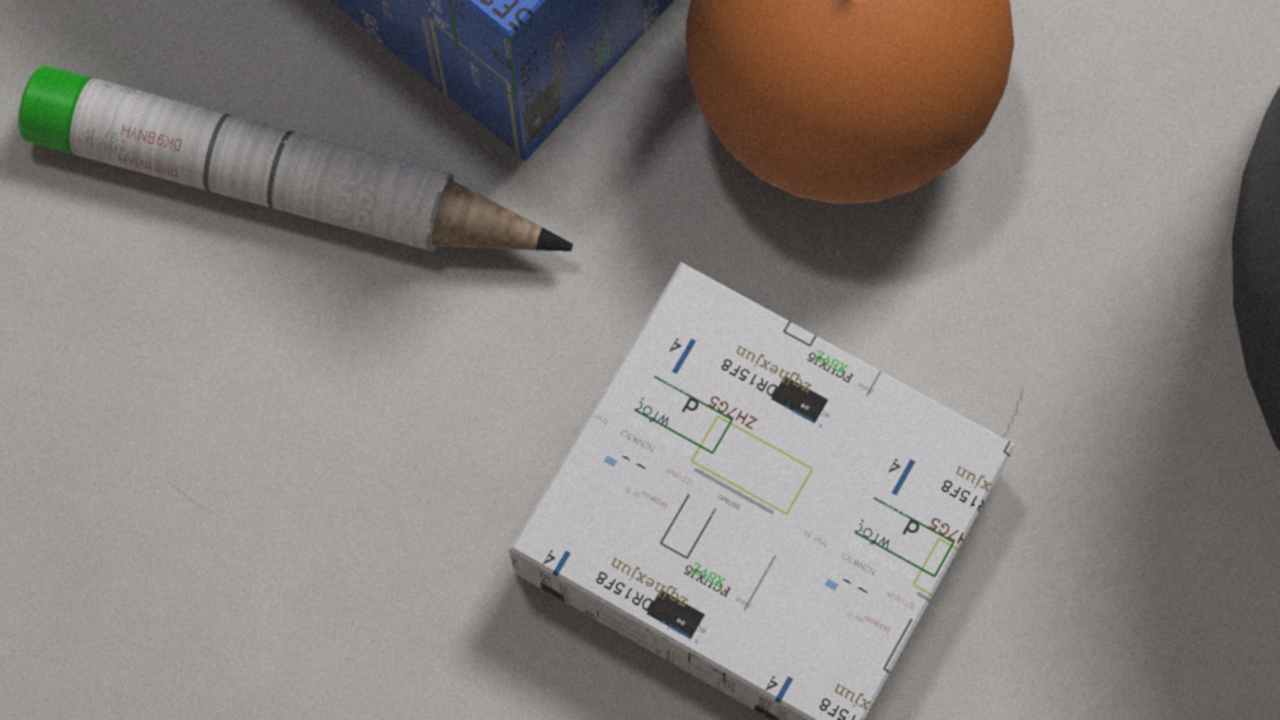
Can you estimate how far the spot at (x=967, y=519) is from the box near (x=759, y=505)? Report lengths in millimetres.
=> 46
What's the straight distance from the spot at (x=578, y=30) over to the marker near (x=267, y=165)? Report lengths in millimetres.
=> 81
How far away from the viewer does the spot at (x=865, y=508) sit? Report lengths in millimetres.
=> 603
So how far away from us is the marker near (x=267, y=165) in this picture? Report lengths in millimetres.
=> 637
